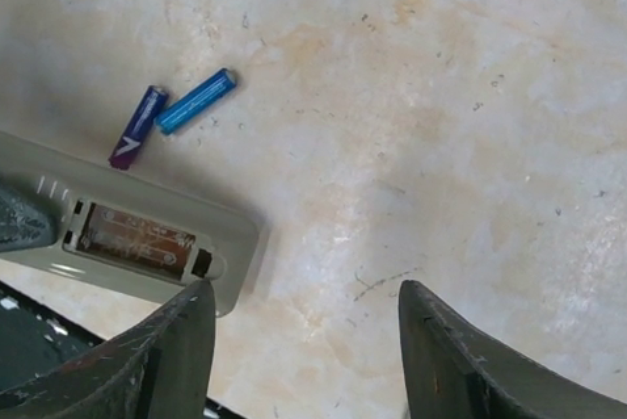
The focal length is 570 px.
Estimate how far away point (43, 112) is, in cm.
28.7
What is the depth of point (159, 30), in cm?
26.5
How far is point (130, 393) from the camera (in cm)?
8.0
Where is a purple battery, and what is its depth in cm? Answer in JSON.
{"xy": [152, 103], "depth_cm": 26.3}
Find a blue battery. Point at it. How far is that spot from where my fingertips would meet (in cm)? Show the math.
Where the fingertips would meet: at (306, 291), depth ≈ 14.9 cm
Blue battery: at (218, 84), depth ≈ 25.2 cm
Ahead = object depth - fingertip depth = 25.2 - 14.9 = 10.3 cm
Right of the fingertips ≈ -4.2 cm
Down from the fingertips ≈ -7.7 cm
Total distance = sqrt(ahead^2 + right^2 + down^2) = sqrt(10.3^2 + (-4.2)^2 + (-7.7)^2) = 13.5 cm
